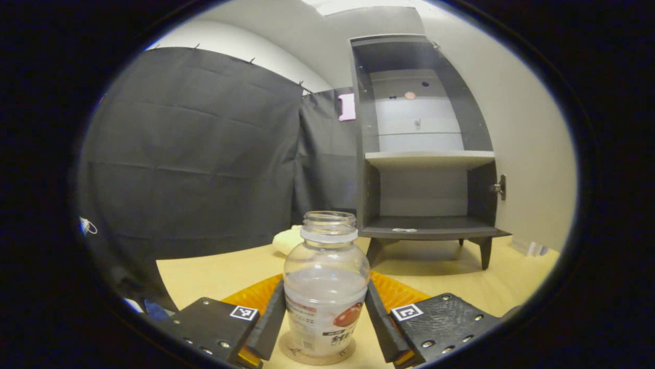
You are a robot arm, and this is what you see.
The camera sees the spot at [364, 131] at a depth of 429 millimetres.
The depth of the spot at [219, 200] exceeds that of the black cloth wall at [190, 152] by 156 millimetres.
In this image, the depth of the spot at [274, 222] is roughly 1124 millimetres.
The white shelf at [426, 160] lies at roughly 376 millimetres from the camera.
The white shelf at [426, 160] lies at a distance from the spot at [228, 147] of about 1006 millimetres.
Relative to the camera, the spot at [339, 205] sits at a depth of 1120 millimetres.
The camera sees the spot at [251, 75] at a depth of 939 millimetres.
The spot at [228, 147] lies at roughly 870 millimetres from the camera.
